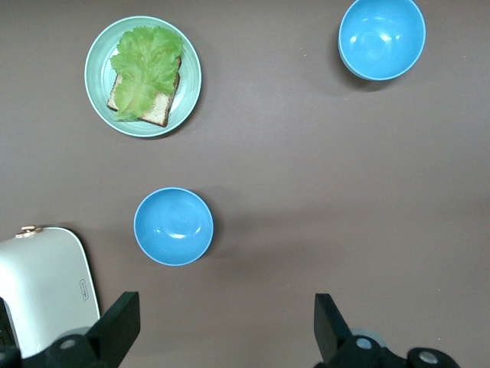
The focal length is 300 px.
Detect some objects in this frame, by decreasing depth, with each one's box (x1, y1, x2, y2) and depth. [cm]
- blue bowl: [134, 187, 214, 266], 53.7 cm
- light green plate: [84, 16, 202, 137], 51.6 cm
- bread slice: [107, 58, 181, 127], 51.0 cm
- blue bowl: [338, 0, 426, 80], 50.6 cm
- green lettuce leaf: [110, 27, 183, 120], 49.6 cm
- white toaster: [0, 225, 100, 358], 43.4 cm

